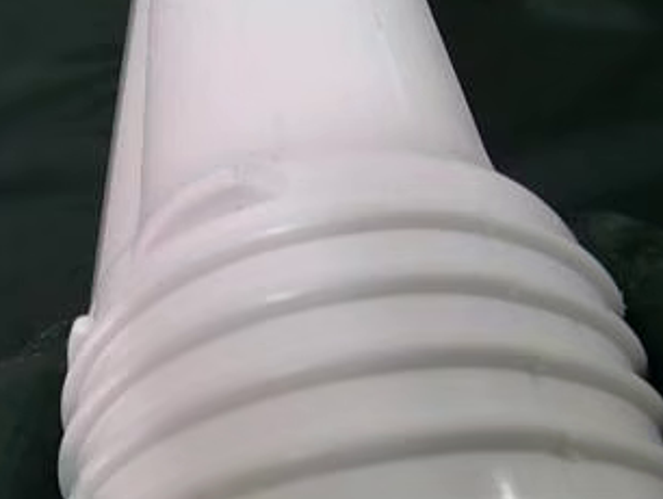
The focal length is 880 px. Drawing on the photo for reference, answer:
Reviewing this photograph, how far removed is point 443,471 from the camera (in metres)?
0.054

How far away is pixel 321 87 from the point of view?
8.2 cm

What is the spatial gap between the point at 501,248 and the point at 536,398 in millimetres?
11

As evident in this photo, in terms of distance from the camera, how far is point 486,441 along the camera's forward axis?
2.16 inches

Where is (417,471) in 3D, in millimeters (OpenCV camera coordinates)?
(5, 13, 54)

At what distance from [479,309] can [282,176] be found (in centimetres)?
1.7

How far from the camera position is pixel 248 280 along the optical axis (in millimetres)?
58

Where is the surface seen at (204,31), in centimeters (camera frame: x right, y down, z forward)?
(-1.4, -2.3, 9.3)

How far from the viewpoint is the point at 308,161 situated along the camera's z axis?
0.065 m

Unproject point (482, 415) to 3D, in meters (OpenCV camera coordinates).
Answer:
(0.009, 0.010, 0.055)

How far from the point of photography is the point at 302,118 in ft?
0.254

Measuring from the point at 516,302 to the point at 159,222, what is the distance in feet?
0.089

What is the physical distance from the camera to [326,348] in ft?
0.183

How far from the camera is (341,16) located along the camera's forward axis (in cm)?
9.1

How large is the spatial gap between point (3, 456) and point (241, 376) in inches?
0.89

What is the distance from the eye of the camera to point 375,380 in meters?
0.056
